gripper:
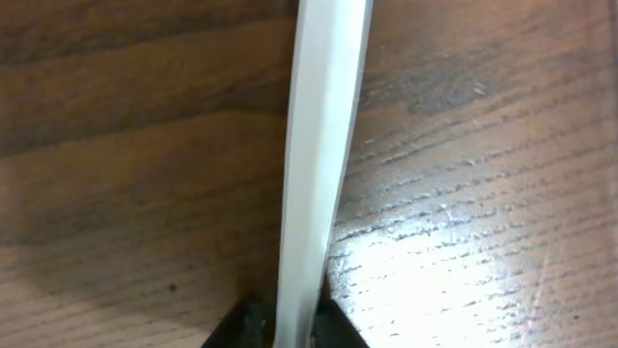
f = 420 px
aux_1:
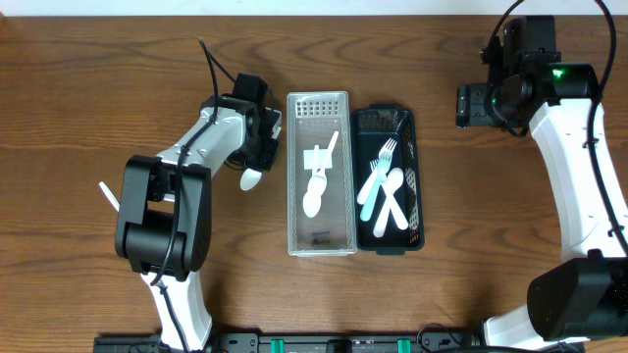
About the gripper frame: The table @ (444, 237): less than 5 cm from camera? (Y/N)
N
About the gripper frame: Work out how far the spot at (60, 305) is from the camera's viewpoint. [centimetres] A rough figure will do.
9 cm
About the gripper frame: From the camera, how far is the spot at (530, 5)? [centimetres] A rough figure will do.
8 cm
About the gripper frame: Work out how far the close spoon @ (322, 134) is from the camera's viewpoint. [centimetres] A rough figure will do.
8 cm
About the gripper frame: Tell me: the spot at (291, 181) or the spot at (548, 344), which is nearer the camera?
the spot at (291, 181)
